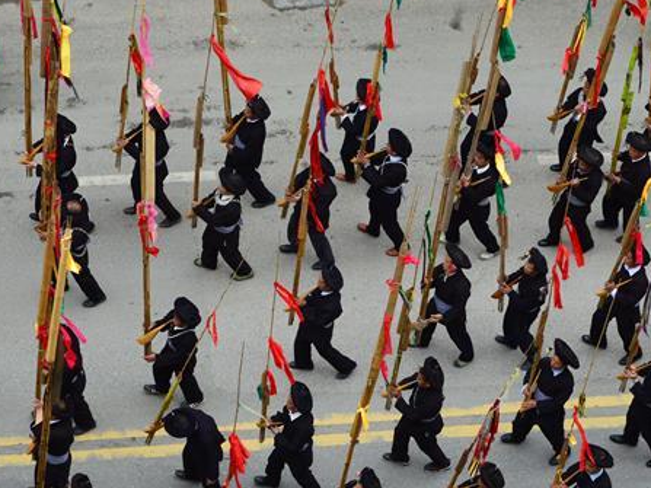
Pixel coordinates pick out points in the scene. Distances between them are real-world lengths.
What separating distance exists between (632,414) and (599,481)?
120cm

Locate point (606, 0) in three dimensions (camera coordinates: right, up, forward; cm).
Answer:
(318, 275, 1749)

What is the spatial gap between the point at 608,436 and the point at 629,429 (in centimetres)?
34

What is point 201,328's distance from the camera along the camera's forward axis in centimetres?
1257

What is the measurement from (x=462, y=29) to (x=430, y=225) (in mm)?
3647

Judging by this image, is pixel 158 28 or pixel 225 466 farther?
pixel 158 28

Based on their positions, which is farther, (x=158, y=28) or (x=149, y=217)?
(x=158, y=28)

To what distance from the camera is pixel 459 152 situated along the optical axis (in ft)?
44.9

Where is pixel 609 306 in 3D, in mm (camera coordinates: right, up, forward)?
(2260, -499, 12271)

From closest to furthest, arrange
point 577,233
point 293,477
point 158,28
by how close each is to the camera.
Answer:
point 293,477, point 577,233, point 158,28

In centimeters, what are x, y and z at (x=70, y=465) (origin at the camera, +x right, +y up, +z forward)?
(-183, -159, 1101)

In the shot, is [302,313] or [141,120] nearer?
[302,313]

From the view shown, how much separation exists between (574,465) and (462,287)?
1.90m

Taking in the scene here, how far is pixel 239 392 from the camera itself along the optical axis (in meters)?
12.1

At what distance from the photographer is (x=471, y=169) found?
12909 mm

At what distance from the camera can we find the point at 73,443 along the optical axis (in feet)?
37.4

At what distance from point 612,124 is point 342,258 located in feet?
11.8

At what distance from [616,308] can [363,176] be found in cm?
288

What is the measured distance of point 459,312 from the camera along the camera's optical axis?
1213cm

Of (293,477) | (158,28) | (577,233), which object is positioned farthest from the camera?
(158,28)

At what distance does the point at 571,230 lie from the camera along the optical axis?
43.6 feet

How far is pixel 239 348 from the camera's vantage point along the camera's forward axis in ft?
40.9

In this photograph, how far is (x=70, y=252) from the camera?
38.6 ft
